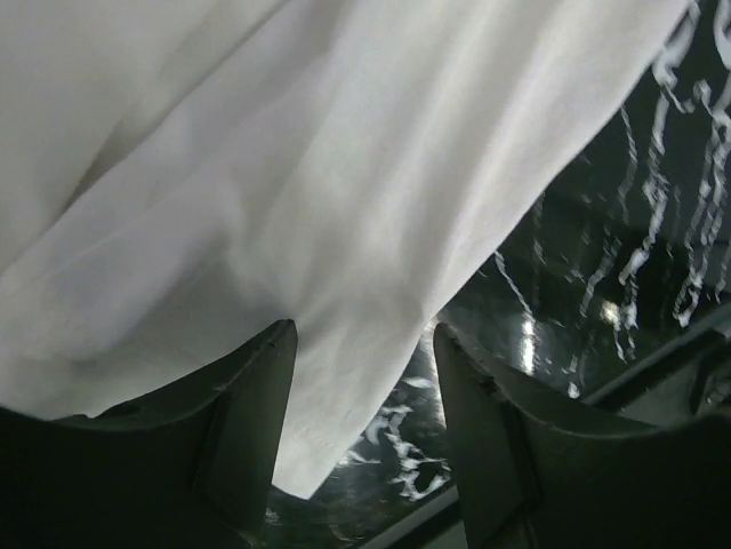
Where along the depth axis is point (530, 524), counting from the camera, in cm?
Somewhere near 6.9 cm.
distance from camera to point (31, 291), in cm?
Roughly 11.6 cm.
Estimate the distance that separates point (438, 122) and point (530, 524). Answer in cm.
I get 12.4 cm.
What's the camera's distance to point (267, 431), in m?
Approximately 0.121 m.
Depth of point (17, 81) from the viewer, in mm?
96 mm, roughly.
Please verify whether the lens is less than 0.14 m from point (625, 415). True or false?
False
